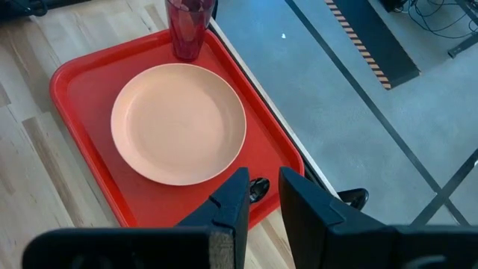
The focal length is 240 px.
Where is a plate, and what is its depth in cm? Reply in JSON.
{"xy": [178, 115], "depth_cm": 49.6}
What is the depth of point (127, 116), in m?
0.461
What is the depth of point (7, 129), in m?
0.415
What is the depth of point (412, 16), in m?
2.333
